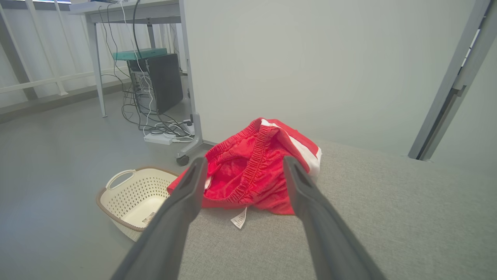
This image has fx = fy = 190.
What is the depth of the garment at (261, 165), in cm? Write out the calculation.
True span ≈ 13.1 cm
Edge pixels: (258, 208), (266, 119)
Span in the image = √((266 - 258)² + (208 - 119)²) = 89 px
Depth = focal length · true span / span in the image = 190 · 13.1 / 89 = 28.0 cm
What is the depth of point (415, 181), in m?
0.346
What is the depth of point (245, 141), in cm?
30.0
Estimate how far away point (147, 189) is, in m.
0.780
